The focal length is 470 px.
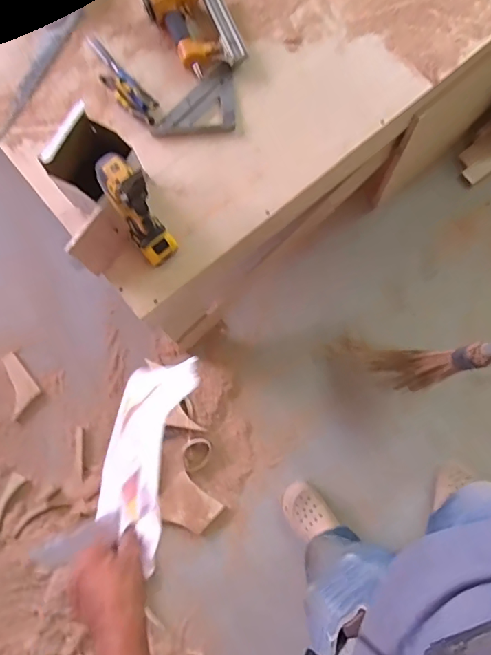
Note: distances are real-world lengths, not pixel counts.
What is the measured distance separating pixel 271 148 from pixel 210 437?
0.784m

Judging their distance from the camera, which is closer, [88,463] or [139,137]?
[139,137]

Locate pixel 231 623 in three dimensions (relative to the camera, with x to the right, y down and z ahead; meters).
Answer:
(-0.038, 0.795, 1.273)

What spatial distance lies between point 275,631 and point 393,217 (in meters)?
1.192

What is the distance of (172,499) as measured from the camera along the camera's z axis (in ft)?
4.304

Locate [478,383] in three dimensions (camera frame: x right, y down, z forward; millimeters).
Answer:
(664, 159, 1350)

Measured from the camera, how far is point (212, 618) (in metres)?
1.271

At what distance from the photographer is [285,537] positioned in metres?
1.310

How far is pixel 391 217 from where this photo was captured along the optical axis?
138.3cm

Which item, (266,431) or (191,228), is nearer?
(191,228)

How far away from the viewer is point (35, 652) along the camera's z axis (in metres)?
1.226

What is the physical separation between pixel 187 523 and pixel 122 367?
47.4 cm

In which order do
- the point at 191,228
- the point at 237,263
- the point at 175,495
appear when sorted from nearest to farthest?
the point at 191,228 < the point at 175,495 < the point at 237,263

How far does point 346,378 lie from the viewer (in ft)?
4.517

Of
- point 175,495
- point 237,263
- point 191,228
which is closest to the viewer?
point 191,228

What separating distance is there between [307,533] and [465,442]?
50.2 cm

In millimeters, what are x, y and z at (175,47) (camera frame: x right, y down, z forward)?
(-151, -600, 1015)

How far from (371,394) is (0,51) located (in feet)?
4.057

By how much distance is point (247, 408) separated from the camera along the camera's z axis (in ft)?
4.529

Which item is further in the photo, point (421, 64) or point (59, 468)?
point (59, 468)

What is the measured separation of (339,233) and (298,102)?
1.619ft

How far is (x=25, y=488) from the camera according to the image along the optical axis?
1333mm

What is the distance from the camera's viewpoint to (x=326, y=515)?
1.245 m
